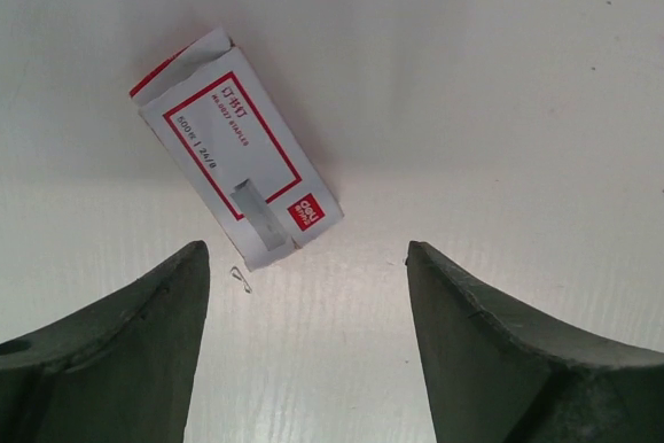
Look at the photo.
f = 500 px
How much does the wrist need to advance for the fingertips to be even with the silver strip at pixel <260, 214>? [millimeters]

22

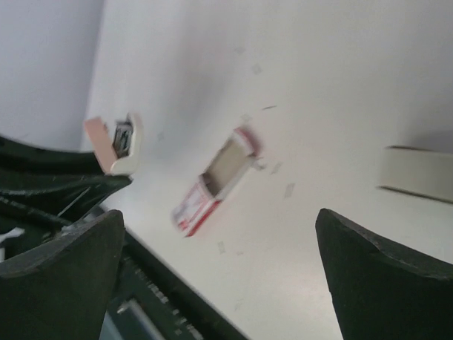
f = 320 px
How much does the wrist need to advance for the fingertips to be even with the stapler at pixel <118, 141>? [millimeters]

129

